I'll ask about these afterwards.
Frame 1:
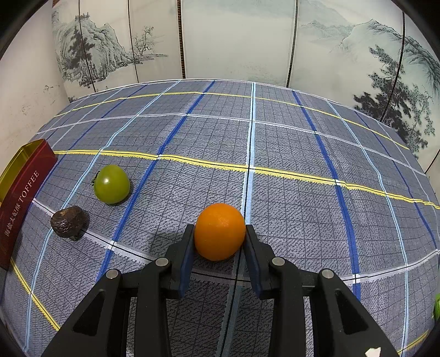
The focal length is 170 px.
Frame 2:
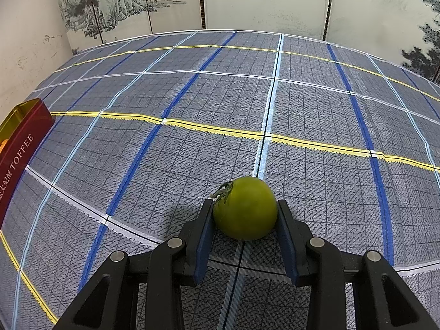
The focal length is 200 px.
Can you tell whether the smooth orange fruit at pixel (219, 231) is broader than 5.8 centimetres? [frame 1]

Nope.

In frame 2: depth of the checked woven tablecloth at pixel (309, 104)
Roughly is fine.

20 centimetres.

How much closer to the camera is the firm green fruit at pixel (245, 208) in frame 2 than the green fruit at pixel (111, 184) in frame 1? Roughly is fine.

3 centimetres.

